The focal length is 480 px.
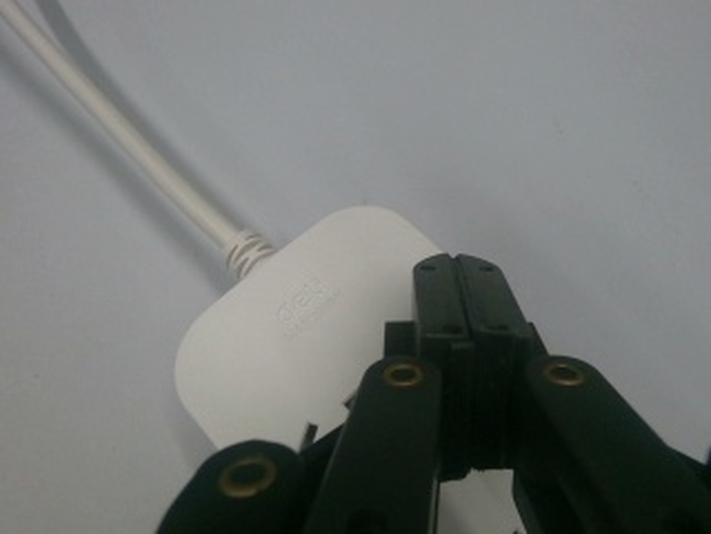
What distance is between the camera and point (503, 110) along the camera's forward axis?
0.586ft

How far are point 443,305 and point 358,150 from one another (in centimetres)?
10.4

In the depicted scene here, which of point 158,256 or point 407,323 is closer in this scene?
point 407,323

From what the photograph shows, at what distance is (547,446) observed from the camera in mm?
61

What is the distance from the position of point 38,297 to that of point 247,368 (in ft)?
0.28

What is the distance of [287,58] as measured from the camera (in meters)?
0.19

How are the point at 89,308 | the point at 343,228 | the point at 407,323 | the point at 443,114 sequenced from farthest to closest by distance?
the point at 443,114 → the point at 89,308 → the point at 343,228 → the point at 407,323

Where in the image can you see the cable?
[145, 154]

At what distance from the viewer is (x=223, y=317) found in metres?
0.11

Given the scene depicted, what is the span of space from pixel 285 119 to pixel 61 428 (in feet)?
0.39

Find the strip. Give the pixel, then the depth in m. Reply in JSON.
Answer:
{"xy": [287, 334], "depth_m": 0.110}

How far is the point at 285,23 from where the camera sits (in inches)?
7.96

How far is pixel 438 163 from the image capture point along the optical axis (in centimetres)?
16.9

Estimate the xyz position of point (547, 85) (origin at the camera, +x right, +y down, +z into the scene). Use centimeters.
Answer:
(7.6, -7.2, 18.4)

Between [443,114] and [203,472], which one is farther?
[443,114]

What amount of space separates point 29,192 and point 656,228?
210 mm

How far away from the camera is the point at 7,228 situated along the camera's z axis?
163 millimetres

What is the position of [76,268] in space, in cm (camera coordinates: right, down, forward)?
(-8.5, 0.0, 15.6)

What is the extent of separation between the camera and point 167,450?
0.13 m
